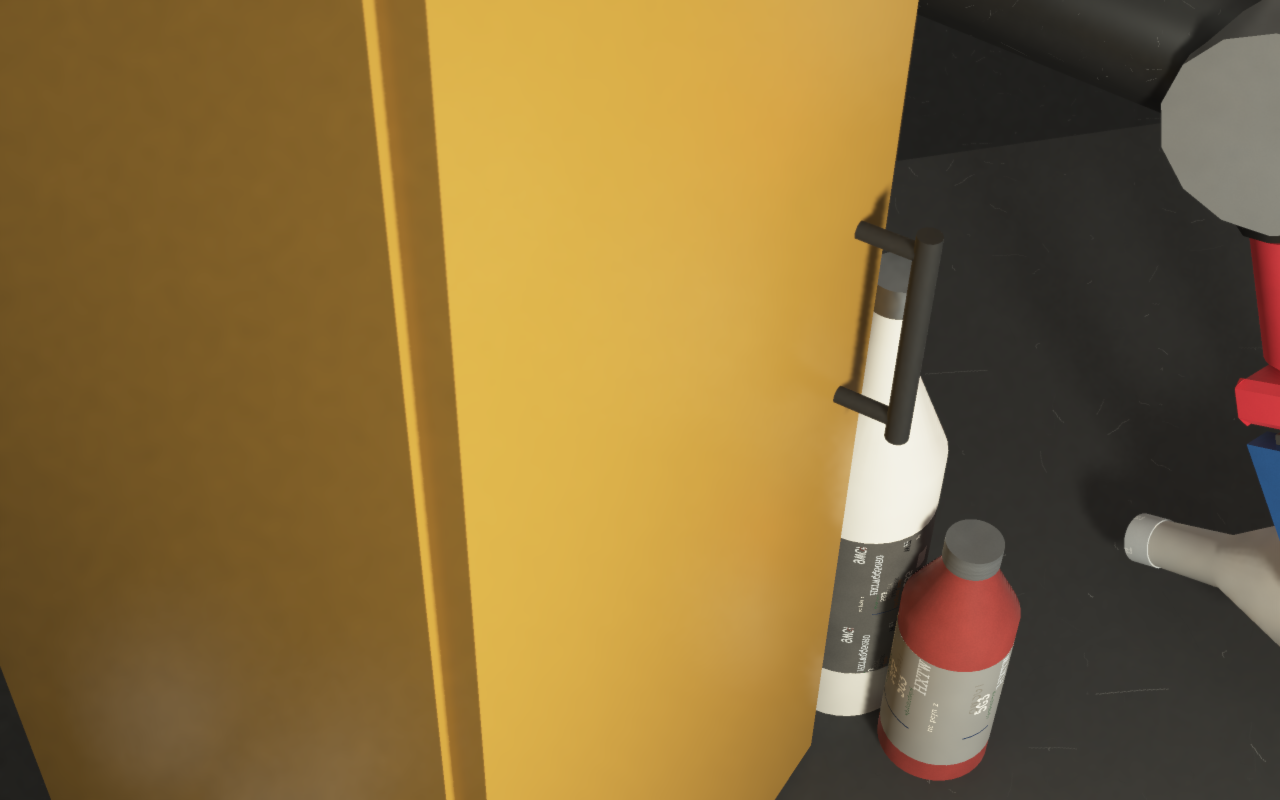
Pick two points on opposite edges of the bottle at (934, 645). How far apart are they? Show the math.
Actual span ≈ 6.0 cm
Opposite edges: (894, 637), (1008, 660)
Span in the image = √((1008 - 894)² + (660 - 637)²) = 116 px
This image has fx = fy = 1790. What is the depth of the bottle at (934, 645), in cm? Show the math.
Distance from the camera = focal length · actual span / span in the image = 1790 · 6.0 / 116 = 92.6 cm
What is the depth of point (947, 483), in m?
1.159
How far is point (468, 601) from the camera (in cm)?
53.1
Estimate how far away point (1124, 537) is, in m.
1.128
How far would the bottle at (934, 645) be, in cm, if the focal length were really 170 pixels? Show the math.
Distance from the camera = focal length · actual span / span in the image = 170 · 6.0 / 116 = 8.8 cm
